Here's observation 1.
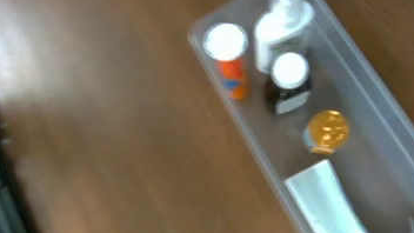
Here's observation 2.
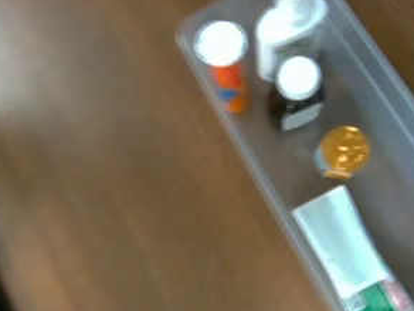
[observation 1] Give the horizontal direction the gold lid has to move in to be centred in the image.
left
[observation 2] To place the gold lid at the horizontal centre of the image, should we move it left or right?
left
